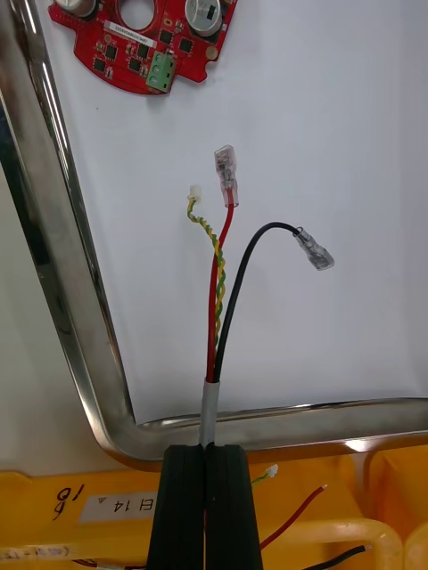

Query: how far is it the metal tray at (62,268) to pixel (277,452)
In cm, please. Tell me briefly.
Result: About 17.6 cm apart.
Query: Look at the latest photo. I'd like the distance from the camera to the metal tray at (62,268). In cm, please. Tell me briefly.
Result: Estimated at 19.7 cm.
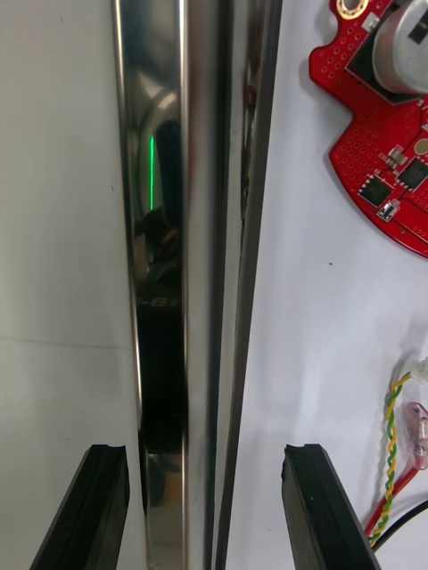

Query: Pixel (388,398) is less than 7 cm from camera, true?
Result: No.
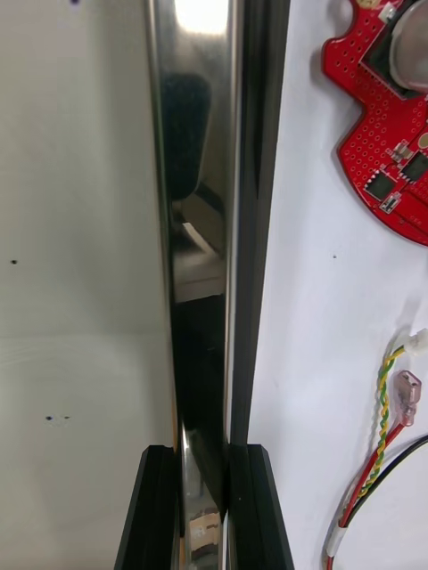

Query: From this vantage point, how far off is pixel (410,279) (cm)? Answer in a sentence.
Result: I'd say 11.2 cm.
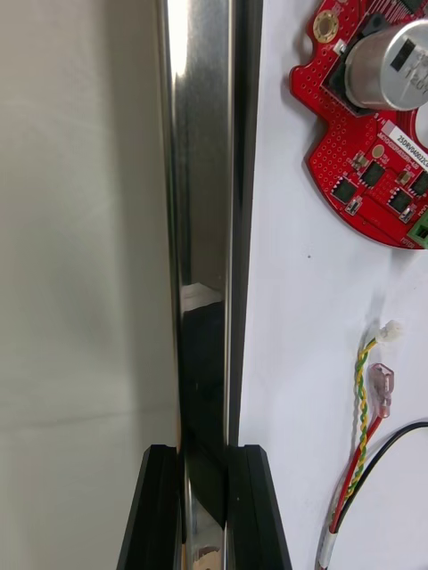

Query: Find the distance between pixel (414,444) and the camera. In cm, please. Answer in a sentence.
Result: That's 20.5 cm.
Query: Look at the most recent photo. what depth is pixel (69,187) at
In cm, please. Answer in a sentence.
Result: It's about 12.0 cm away.
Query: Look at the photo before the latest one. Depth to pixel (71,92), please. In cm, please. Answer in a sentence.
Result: It's roughly 7.8 cm from the lens.
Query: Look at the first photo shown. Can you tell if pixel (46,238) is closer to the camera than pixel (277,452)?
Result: Yes.
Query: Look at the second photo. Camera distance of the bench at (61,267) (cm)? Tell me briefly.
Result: 10.1 cm, roughly.
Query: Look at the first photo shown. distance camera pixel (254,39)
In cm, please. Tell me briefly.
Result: 17.9 cm, roughly.
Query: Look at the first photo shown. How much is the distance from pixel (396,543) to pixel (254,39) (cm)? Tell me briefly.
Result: Around 28.6 cm.
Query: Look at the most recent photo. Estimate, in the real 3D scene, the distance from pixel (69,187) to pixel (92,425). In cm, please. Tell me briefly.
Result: 10.1 cm or so.
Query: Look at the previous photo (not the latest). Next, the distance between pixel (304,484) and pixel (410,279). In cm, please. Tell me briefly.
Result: Estimated: 10.5 cm.
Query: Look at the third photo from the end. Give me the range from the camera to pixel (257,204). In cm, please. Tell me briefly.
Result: Depth: 8.8 cm.
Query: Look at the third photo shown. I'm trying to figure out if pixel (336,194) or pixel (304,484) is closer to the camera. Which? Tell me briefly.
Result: pixel (336,194)
